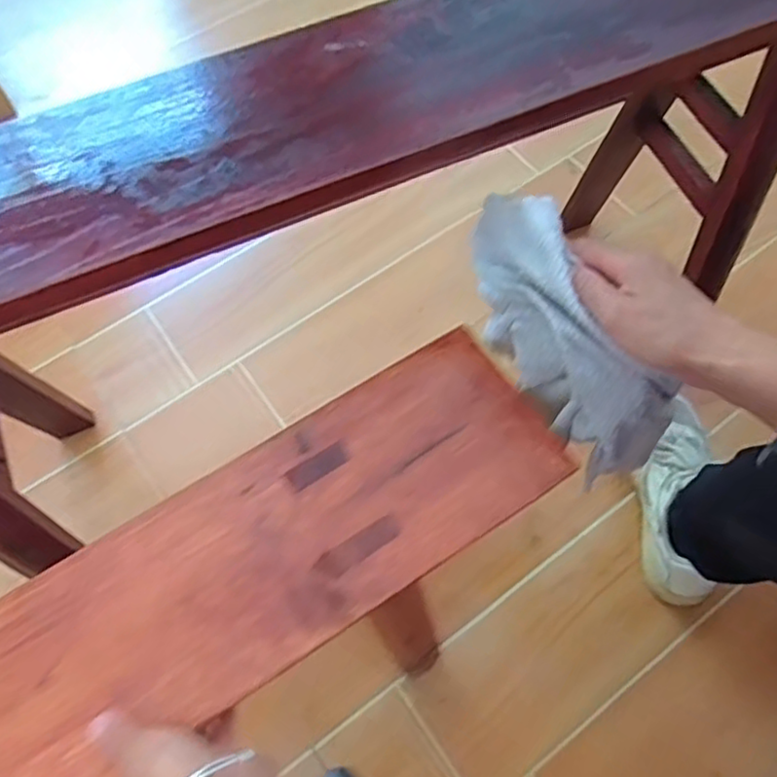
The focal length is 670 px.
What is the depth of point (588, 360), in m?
0.43
